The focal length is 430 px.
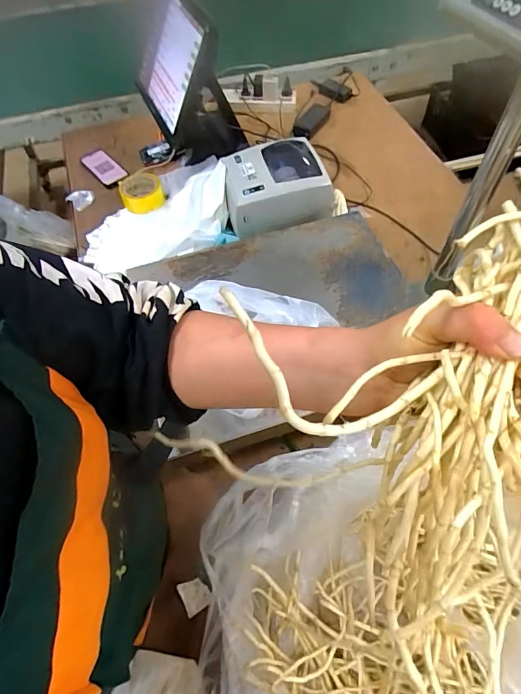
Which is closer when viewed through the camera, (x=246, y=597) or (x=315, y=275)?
(x=246, y=597)

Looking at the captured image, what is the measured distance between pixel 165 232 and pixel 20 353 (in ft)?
2.469

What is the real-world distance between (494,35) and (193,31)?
0.688m

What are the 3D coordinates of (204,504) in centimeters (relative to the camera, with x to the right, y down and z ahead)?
(-9.4, 26.1, 70.6)

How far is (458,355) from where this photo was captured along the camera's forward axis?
0.250 metres

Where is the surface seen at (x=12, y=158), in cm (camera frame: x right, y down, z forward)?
(-121.8, -92.7, 209.7)

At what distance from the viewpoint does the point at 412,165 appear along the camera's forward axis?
1192mm

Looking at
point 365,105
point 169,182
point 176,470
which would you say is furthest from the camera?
point 365,105

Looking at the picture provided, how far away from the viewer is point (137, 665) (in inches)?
22.81

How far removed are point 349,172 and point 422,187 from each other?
0.696ft

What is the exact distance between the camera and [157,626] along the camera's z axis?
0.607 meters

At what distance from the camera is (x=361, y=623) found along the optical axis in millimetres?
569

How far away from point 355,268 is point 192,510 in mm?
525

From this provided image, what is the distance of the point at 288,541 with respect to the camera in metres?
0.529

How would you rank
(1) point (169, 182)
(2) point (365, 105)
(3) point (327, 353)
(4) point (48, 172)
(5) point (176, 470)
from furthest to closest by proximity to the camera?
(4) point (48, 172) > (2) point (365, 105) > (1) point (169, 182) > (5) point (176, 470) > (3) point (327, 353)

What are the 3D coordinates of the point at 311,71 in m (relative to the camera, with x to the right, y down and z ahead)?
(0.164, -0.880, 1.366)

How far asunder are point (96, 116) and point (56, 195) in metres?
1.039

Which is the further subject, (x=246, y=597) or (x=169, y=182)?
(x=169, y=182)

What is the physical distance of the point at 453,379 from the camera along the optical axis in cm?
24.3

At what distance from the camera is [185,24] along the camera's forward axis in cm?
94.1

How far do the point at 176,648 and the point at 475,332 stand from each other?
60.3 centimetres

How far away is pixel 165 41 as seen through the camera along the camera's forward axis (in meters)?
1.005

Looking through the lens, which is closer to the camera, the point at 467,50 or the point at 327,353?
the point at 327,353
